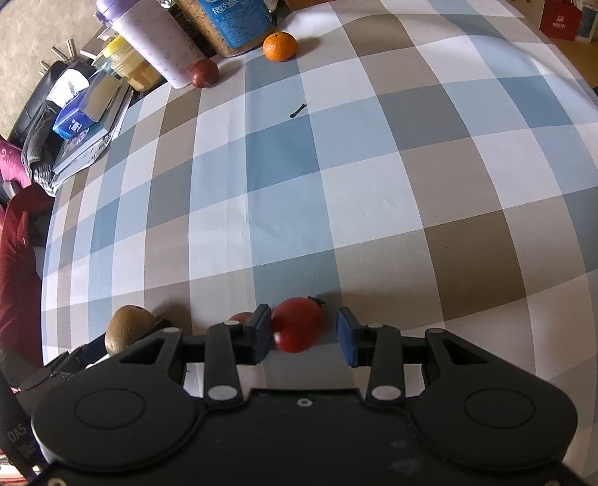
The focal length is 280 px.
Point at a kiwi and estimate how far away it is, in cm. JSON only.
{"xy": [131, 321], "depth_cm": 19.6}
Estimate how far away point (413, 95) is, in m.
0.210
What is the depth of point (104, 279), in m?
0.275
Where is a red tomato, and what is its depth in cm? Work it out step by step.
Location: (298, 321)
Opposite edges: (298, 297), (298, 352)
Apparent size = 352 - 297 = 55 px
Real size ≈ 3.1 cm
Depth = focal length · real size / apparent size = 280 · 3.1 / 55 = 15.8 cm
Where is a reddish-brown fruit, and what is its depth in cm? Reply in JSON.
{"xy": [204, 71], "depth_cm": 27.6}
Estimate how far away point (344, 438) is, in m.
0.044
